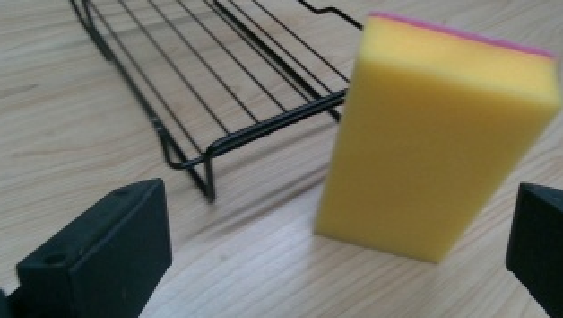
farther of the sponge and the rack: the rack
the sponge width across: 6.6cm
